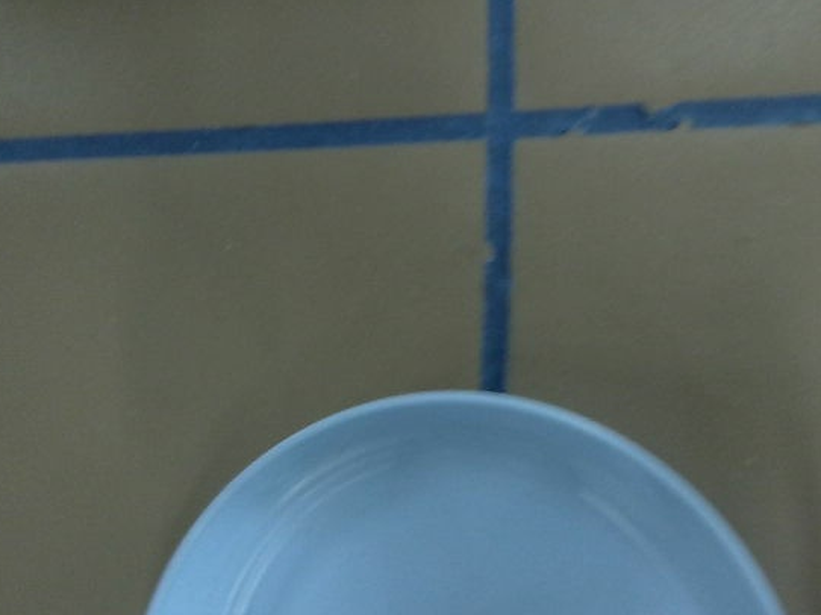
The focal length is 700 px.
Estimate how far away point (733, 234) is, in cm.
22.9
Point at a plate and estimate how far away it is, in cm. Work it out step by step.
Location: (490, 527)
Edges: (188, 533), (733, 533)
Size in the image = 733 - 188 = 545 px
Real size ~ 16.3 cm
Depth = focal length * real size / size in the image = 700 * 16.3 / 545 = 20.9 cm
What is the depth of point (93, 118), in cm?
27.2
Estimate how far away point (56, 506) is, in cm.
25.5
